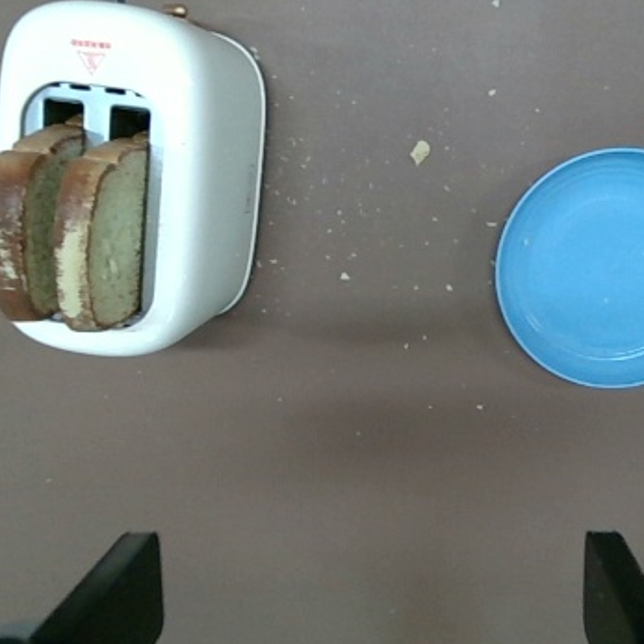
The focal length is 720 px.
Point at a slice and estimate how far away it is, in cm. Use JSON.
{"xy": [103, 193], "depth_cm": 38.6}
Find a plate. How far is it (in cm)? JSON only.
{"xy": [618, 253], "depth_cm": 59.7}
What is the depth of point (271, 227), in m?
0.606
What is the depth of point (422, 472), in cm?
64.3
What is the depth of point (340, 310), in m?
0.618
